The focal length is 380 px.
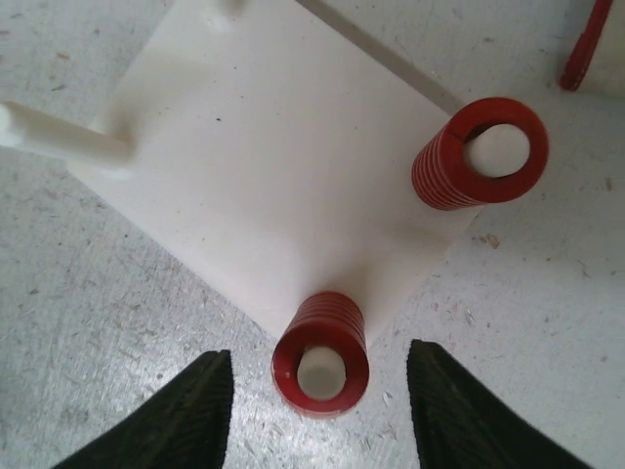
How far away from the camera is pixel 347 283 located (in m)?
0.163

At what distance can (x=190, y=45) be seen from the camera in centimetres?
16.5

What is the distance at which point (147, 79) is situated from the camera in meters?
0.167

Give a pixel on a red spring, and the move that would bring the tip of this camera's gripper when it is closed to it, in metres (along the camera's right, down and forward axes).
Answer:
(322,318), offset (0.003, -0.007, 0.020)

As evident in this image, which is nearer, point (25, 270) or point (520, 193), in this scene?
point (520, 193)

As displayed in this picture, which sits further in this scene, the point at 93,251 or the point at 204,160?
the point at 93,251

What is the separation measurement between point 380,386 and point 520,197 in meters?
0.108

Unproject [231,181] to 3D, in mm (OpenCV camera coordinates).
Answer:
(-34, -22, 165)

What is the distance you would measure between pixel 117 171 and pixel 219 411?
124mm

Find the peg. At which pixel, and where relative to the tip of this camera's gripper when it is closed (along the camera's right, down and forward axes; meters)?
(320, 375), offset (0.002, 0.007, 0.011)

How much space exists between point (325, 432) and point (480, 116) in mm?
153

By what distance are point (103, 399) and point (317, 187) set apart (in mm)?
150

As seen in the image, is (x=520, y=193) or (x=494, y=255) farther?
(x=494, y=255)

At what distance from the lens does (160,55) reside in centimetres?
16.6

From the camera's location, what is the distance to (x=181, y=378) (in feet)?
0.241

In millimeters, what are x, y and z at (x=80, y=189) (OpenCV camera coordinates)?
(-113, -22, 185)

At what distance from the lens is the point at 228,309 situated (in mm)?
182

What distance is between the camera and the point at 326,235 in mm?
163

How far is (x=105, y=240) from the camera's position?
7.28 inches
